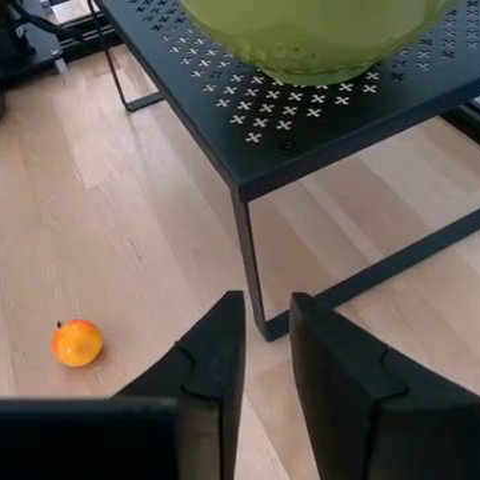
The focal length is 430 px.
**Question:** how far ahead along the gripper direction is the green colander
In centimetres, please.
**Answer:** 7.8 centimetres more.

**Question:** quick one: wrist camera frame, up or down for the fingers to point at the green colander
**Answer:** Up, in its own frame.

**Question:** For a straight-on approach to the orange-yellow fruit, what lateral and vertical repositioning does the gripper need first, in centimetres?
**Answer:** Shift 11.2 centimetres to the left and 11.0 centimetres down.

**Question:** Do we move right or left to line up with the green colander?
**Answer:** Looks like right.

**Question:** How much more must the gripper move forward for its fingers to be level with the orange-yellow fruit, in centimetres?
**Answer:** I'd say 14.8 centimetres.

